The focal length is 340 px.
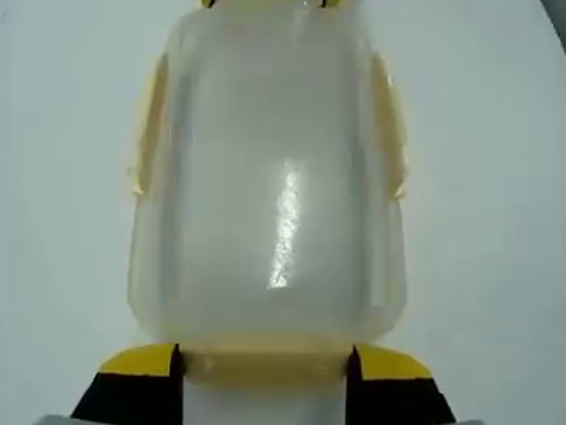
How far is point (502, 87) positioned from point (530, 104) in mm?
29

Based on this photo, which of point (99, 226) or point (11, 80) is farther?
point (11, 80)

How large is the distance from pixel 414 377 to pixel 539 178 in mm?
196

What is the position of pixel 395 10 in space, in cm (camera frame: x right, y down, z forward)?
(9.0, -15.5, 21.8)

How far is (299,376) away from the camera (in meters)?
0.117

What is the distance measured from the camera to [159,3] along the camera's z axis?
214 millimetres

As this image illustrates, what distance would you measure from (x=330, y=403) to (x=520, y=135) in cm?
21.8

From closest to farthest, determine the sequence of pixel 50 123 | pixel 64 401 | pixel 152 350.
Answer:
pixel 152 350 → pixel 64 401 → pixel 50 123

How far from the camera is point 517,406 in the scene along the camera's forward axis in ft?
0.513

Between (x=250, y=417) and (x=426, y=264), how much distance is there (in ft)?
0.417

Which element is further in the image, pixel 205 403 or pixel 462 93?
pixel 462 93

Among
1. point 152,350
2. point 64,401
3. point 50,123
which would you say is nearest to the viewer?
point 152,350

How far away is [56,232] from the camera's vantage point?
0.174 metres

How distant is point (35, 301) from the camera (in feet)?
0.539

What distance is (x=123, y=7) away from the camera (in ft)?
0.701

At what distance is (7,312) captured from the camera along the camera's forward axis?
16.1cm

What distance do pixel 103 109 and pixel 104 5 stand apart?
112 mm

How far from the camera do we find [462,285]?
174 mm

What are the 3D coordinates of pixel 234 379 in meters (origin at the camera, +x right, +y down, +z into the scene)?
(-0.017, 0.063, 0.115)

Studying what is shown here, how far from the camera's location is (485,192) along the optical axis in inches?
7.36

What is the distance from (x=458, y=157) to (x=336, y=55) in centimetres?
9.9

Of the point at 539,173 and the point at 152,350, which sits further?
the point at 539,173

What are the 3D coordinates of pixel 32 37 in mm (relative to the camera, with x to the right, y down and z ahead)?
(-222, -152, 208)
